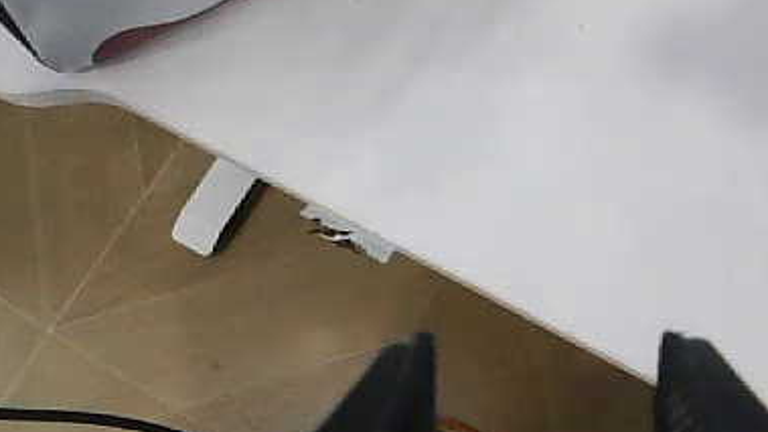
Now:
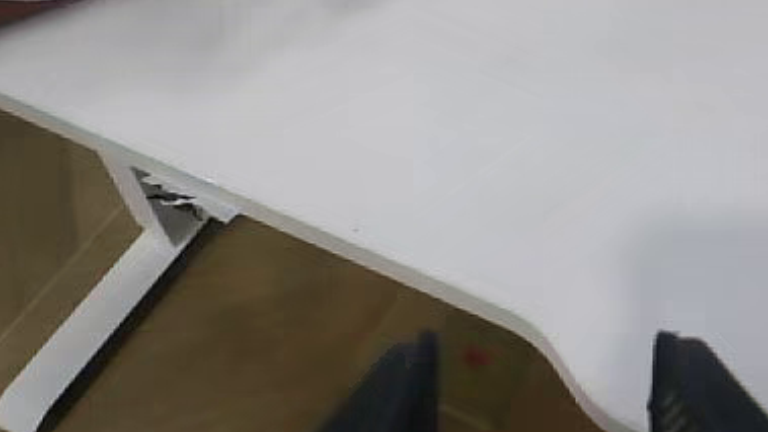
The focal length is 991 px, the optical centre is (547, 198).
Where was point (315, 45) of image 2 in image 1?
[456, 66]
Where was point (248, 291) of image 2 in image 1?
hidden
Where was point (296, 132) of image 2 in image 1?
[442, 177]
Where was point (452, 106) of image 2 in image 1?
[600, 146]
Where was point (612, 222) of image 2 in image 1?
[767, 296]
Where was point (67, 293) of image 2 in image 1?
hidden
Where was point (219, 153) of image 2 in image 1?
[368, 201]
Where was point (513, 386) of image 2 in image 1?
hidden
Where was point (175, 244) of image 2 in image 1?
hidden
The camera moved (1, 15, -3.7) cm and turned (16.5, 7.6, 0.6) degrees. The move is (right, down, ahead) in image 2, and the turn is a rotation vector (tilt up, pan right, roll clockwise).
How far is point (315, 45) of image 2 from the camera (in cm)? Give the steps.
In image 1: (456, 66)
Lens distortion: small
With the camera's turn undone = (456, 66) rotated by (-16.5, -7.6, -0.6) degrees = (320, 356)
Disparity in y = 356 − 45 = 311 px
Pixels from centre = 356 − 198 = 158 px
Depth = (focal length × move down − pixels from centre × move ahead) ÷ disparity = (991 × 15 − 158 × (-3.7)) ÷ 311 = (14865 − (-584.6)) ÷ 311 = 15449.6 ÷ 311 = 49.7 cm
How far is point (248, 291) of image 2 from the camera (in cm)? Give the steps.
In image 1: hidden, so can't triangulate
Depth by eye ≈ 136.3 cm
